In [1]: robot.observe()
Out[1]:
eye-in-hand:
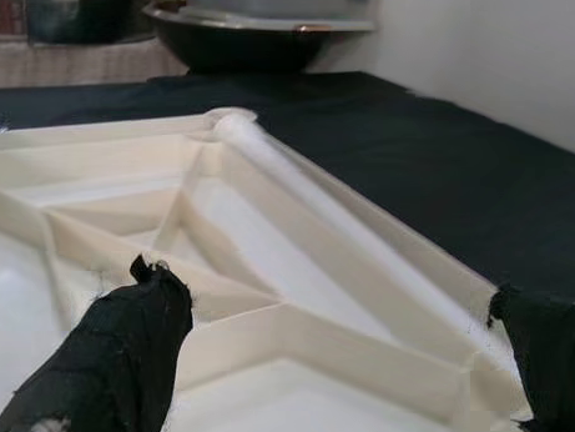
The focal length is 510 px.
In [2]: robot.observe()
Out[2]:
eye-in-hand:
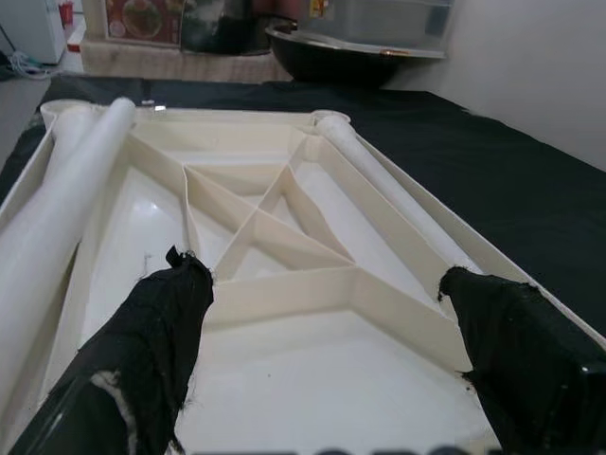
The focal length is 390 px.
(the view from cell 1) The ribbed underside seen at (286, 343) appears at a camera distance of 28.6 cm.
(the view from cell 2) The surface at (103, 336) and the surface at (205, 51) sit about 107.9 cm from each other.
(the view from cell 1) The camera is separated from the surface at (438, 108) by 80.3 cm.
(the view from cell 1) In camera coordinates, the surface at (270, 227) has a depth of 40.7 cm.
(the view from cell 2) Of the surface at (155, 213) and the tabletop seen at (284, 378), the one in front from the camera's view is the tabletop seen at (284, 378).
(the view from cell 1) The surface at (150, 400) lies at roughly 7.9 cm from the camera.
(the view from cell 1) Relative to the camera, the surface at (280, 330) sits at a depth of 28.8 cm.
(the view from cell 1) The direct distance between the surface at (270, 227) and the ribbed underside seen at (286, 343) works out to 13.6 cm.
